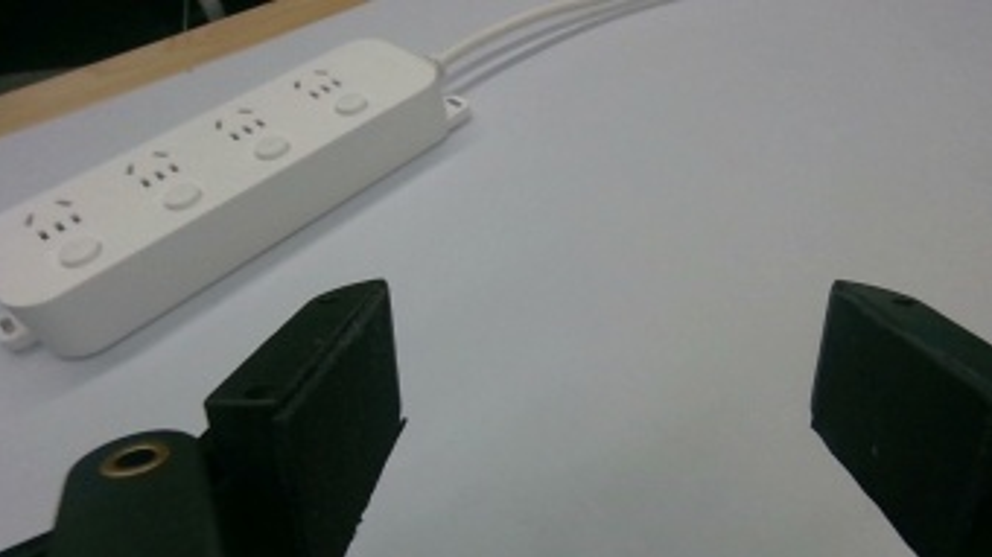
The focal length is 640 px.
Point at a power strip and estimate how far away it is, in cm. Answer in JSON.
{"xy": [208, 176], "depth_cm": 26.3}
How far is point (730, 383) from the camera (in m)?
0.228
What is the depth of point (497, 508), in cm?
20.4
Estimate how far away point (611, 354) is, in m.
0.239
